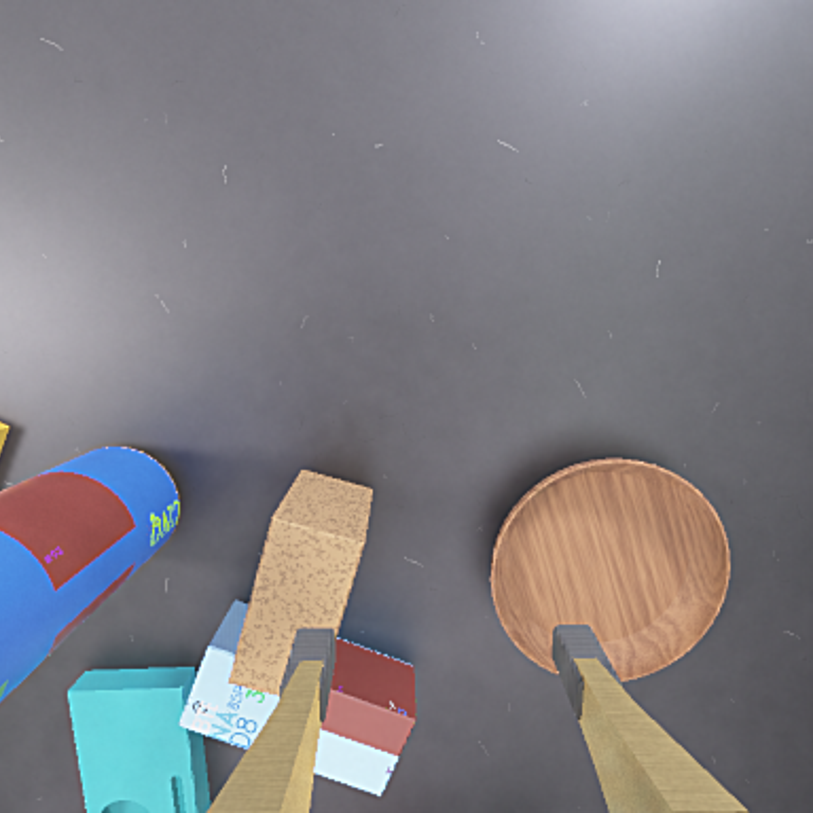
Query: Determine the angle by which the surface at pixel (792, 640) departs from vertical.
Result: 90 degrees
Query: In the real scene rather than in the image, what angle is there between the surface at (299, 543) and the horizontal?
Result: 0 degrees
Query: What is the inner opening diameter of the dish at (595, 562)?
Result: 10.3 cm
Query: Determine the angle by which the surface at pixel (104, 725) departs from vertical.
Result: 90 degrees
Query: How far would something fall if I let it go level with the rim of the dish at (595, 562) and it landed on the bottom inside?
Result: 1.5 cm
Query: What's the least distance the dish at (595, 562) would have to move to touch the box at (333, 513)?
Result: 5.8 cm
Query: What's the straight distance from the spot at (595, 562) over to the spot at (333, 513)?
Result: 12.9 cm
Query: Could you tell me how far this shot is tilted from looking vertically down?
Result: 10 degrees
